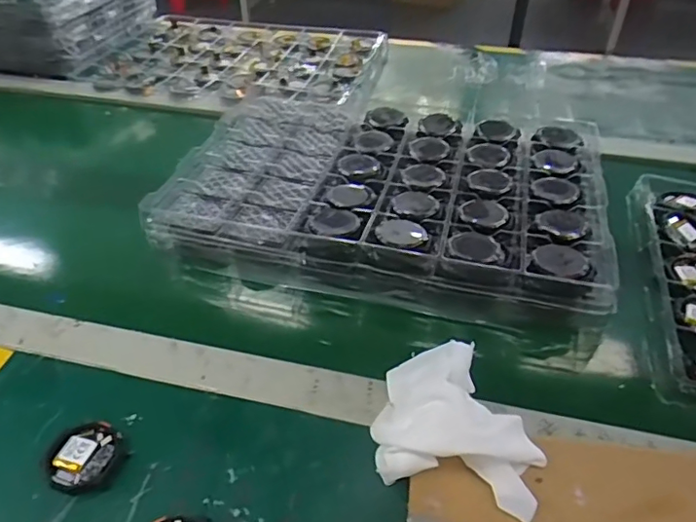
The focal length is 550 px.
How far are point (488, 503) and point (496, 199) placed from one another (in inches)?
11.82

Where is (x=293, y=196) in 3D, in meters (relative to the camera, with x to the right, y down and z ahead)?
(-0.058, -0.068, 0.584)

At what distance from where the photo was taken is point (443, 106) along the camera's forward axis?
0.800m

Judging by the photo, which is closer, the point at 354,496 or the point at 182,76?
the point at 354,496

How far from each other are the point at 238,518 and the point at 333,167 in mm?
380

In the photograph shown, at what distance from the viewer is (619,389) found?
0.435m

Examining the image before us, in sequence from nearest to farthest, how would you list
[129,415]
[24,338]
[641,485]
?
[641,485], [129,415], [24,338]

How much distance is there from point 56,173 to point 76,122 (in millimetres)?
226

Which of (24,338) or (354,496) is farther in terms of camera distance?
(24,338)

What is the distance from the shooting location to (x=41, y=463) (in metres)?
0.378

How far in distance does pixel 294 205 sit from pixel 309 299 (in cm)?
9.9

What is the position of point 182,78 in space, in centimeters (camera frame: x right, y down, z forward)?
(-25.9, -28.5, 86.3)

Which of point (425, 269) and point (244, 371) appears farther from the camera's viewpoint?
point (425, 269)

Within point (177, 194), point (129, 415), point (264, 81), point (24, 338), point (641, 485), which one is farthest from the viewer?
point (264, 81)

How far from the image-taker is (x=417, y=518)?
0.343 m

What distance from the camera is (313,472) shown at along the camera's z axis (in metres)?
0.378

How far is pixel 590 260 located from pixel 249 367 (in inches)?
12.22

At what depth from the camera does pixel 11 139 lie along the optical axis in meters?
1.042

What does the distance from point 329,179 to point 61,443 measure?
35.4cm

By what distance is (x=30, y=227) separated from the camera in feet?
3.680

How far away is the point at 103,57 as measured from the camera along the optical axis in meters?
0.907

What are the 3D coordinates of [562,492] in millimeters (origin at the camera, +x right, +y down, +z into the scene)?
(136, 147, 351)

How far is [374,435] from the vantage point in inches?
15.01
